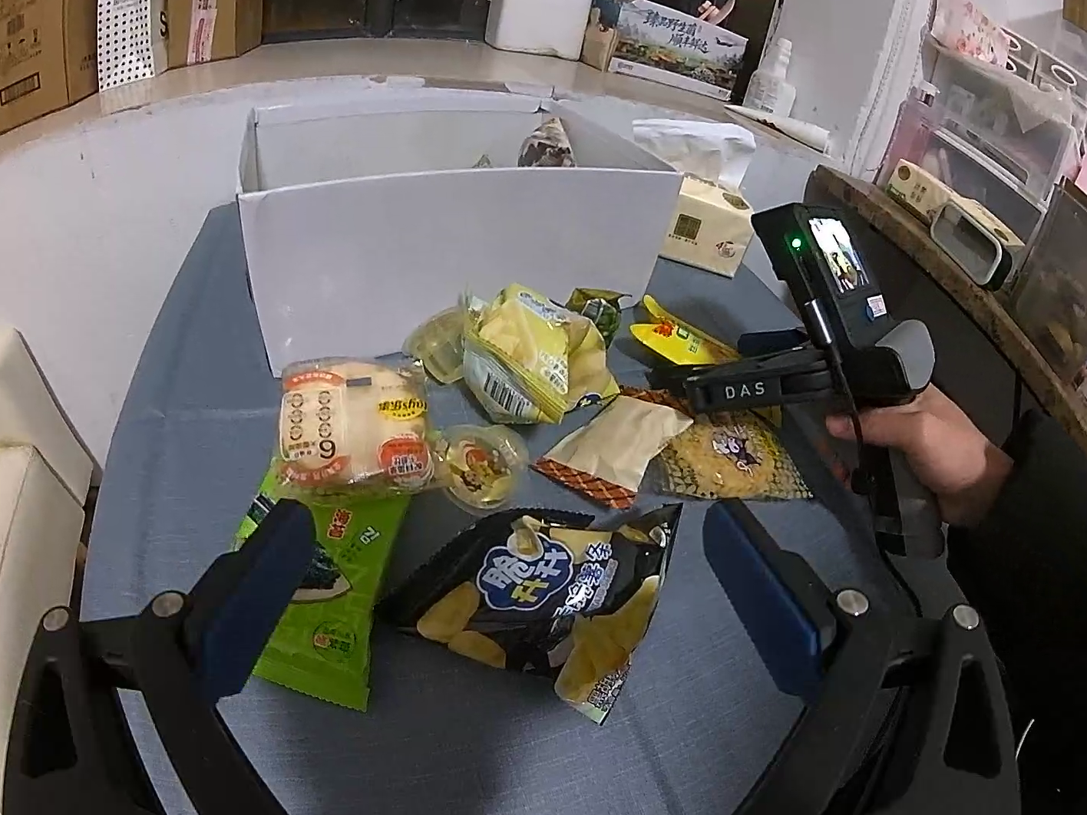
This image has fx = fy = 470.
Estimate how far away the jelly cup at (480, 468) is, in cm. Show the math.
Real size ≈ 4.1 cm
Opposite edges: (436, 468), (524, 468)
Apparent size = 524 - 436 = 88 px
Distance from the camera = focal length * real size / apparent size = 470 * 4.1 / 88 = 21.9 cm
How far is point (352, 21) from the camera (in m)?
0.735
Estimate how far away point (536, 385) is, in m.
0.219
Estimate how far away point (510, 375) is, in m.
0.225
